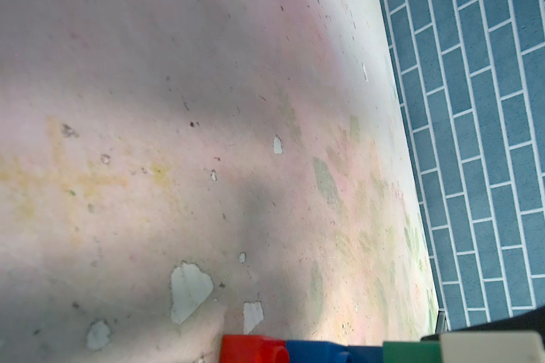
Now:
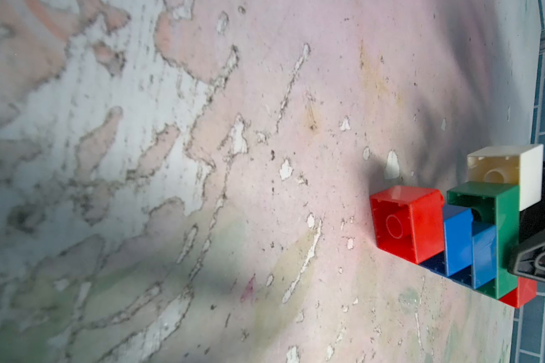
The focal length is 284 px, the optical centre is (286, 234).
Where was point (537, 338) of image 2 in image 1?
[456, 263]
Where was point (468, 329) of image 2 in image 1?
[397, 325]
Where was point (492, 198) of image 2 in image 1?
moved
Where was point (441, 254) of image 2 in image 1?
moved
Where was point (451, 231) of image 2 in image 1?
moved
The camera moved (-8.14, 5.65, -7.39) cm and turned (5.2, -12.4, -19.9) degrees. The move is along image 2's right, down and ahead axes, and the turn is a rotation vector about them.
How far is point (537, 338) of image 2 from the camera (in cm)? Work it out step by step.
In image 1: (456, 263)
Lens distortion: small, but non-square pixels can throw off triangulation
Depth ≈ 61.2 cm
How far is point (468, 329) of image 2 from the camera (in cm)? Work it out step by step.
In image 1: (397, 325)
Lens distortion: small, but non-square pixels can throw off triangulation
Depth ≈ 33.6 cm
